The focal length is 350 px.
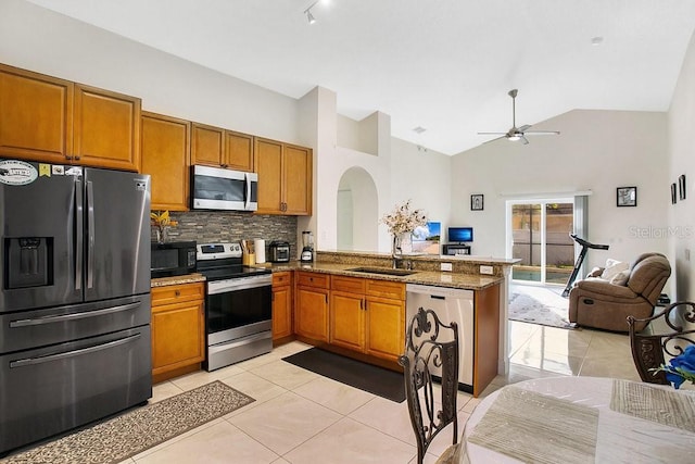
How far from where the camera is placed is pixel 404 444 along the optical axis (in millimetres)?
2209

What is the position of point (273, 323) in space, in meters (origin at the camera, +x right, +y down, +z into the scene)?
(-0.81, 0.99, 3.83)

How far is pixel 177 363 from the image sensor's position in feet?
10.1

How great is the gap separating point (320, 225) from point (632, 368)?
3.66 meters

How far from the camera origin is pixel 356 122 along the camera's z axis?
5.83 meters

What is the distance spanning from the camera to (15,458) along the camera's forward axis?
2086 millimetres

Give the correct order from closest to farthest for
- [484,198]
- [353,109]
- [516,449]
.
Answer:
[516,449] < [353,109] < [484,198]

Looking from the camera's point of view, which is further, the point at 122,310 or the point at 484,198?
the point at 484,198

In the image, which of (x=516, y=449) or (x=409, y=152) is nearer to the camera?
(x=516, y=449)

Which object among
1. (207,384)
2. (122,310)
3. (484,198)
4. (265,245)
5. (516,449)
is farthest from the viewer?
(484,198)

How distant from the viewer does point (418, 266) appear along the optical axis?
12.4ft

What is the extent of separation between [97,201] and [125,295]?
690 mm

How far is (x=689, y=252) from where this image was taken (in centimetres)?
398

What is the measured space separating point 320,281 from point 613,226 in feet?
20.9

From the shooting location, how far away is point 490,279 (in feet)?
10.2

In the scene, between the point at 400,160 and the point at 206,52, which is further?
the point at 400,160

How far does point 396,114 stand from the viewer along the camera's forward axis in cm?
589

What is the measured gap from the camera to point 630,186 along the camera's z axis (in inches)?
267

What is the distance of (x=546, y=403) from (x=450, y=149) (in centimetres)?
792

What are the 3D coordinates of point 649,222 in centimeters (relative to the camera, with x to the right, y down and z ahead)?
(566, -18, 659)

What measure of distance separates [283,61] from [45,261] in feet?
9.92

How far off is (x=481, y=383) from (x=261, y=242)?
2.77 metres

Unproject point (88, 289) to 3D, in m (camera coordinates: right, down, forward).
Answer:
(-1.74, 0.39, 2.37)
